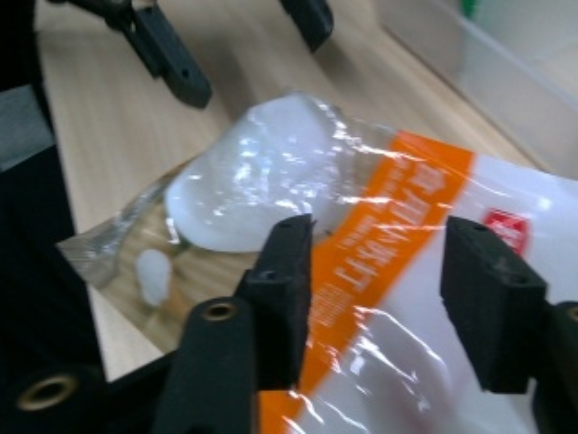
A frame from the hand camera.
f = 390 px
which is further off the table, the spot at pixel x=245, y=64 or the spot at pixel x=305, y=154 the spot at pixel x=305, y=154
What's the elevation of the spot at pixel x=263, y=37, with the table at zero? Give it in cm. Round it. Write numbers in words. zero centimetres
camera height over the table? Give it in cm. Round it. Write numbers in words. seventeen centimetres
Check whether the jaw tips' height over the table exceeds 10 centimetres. no
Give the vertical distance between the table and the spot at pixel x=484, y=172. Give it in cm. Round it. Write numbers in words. three centimetres
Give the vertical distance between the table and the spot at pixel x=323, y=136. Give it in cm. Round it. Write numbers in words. four centimetres
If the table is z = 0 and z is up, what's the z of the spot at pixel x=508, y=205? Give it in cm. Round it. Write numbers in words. two centimetres
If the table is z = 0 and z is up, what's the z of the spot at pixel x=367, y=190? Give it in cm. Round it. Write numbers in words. three centimetres
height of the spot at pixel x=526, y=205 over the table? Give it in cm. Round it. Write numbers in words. two centimetres
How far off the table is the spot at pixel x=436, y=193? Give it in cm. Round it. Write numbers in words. three centimetres
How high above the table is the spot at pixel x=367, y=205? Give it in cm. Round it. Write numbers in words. three centimetres
